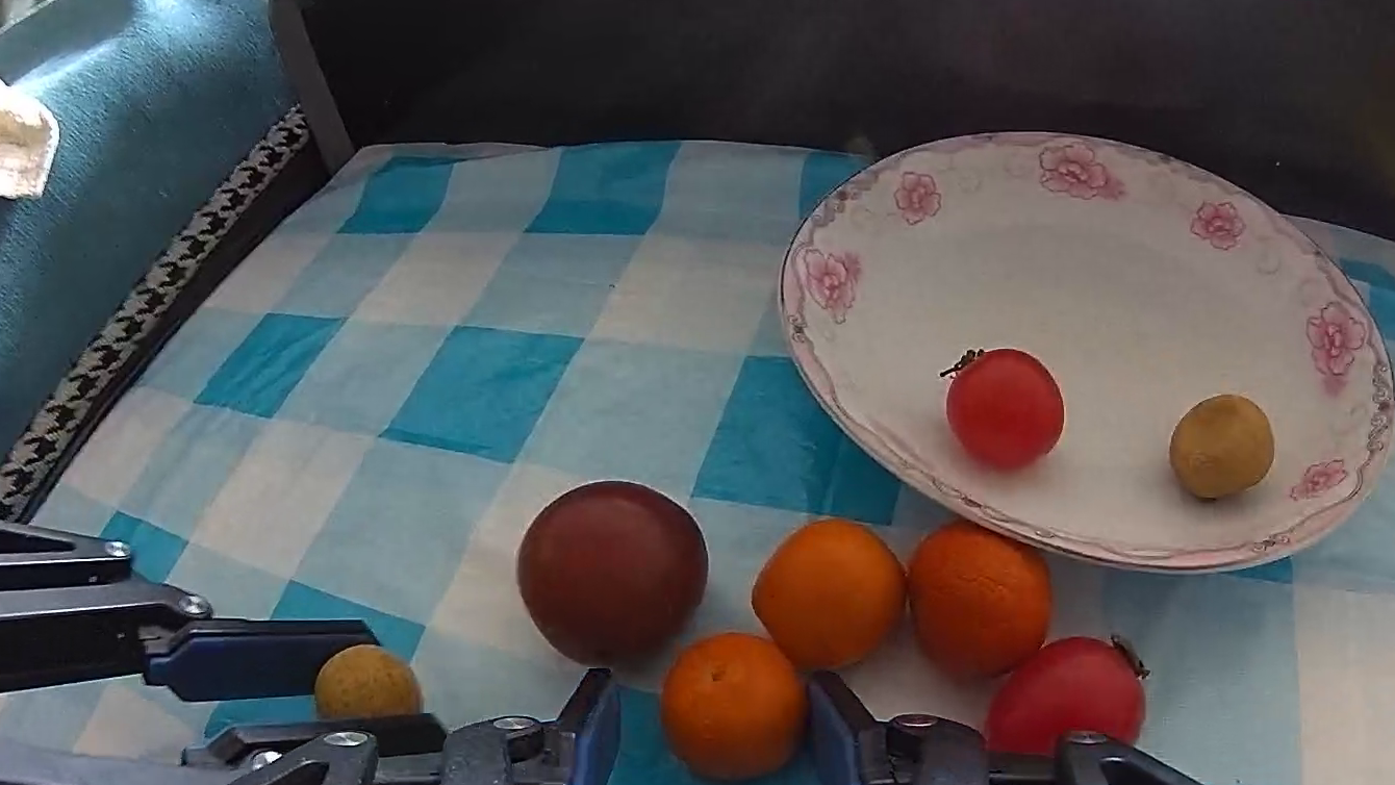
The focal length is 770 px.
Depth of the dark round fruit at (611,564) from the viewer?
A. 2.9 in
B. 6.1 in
B.
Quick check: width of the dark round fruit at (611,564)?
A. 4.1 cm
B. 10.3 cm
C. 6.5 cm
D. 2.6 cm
A.
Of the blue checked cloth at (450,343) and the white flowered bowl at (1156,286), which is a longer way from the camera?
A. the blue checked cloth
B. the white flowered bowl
A.
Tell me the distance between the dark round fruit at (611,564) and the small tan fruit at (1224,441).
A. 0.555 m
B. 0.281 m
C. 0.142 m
C.
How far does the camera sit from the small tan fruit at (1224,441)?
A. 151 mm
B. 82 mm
A.
